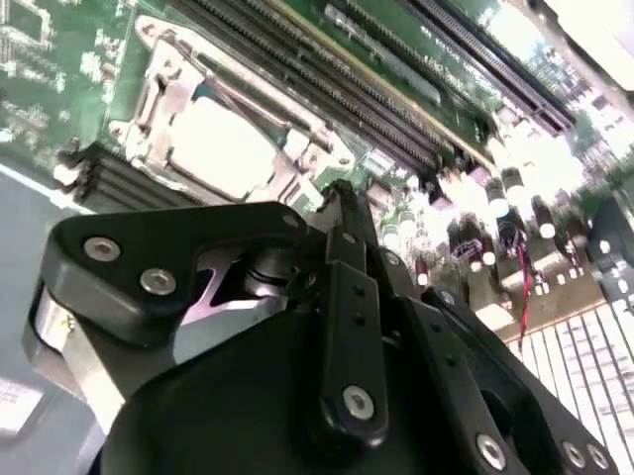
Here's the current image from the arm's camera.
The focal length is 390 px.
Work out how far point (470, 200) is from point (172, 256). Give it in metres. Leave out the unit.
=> 0.148
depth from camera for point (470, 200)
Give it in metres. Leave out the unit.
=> 0.185
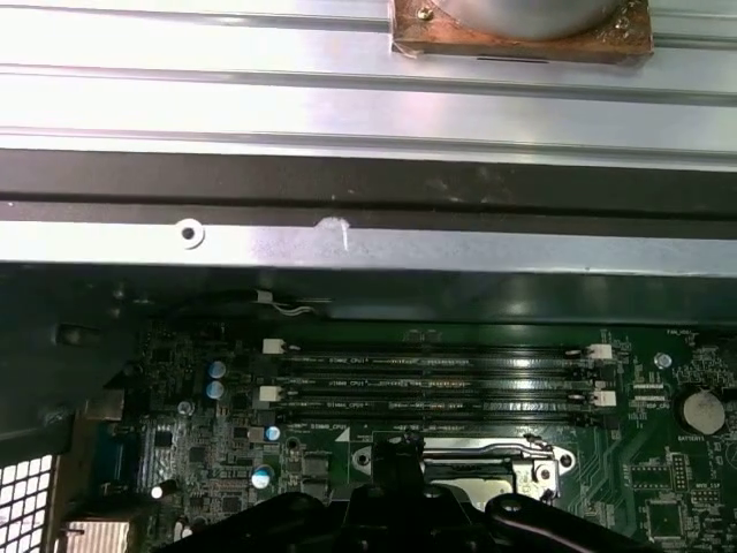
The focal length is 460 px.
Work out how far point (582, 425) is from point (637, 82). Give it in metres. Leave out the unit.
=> 0.210
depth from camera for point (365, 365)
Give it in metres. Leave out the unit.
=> 0.217
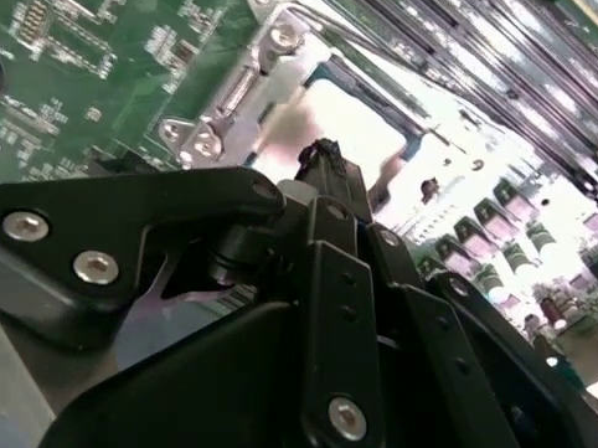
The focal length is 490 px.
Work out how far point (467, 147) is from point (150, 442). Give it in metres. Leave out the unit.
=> 0.148
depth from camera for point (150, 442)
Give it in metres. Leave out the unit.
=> 0.058
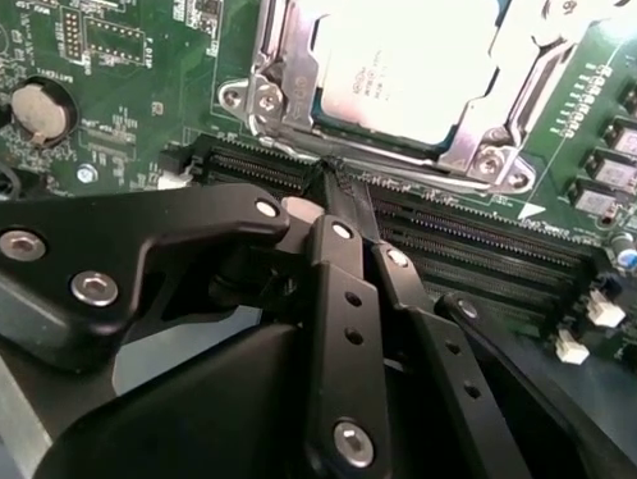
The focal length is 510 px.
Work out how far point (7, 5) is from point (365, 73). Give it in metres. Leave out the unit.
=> 0.118
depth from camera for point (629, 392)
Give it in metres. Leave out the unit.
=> 0.193
